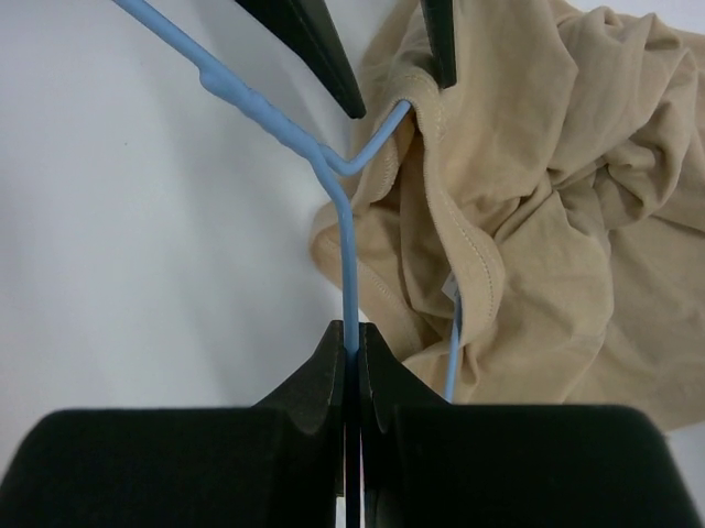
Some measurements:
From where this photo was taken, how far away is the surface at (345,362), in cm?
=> about 10.6 centimetres
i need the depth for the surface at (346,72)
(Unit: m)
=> about 0.162 metres
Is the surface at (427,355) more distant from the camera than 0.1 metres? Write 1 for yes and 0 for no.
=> 1
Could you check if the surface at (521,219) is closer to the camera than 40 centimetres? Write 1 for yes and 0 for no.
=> 1
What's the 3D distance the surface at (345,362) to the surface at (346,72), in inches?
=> about 4.4 inches
